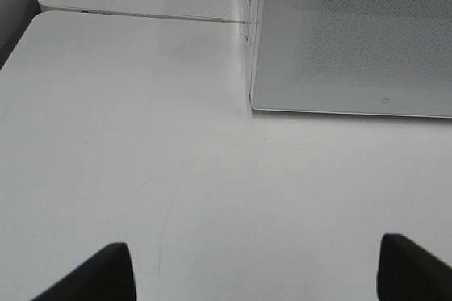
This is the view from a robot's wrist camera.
Given the gripper's current pointing direction, how far ahead of the fingertips is the microwave located at (424, 58)?
[1] 38.2 cm [2] 21.1 cm
1
Sideways, where's the microwave located at (424, 58) compared to the fingertips?
[1] left: 20.1 cm [2] right: 20.1 cm
2
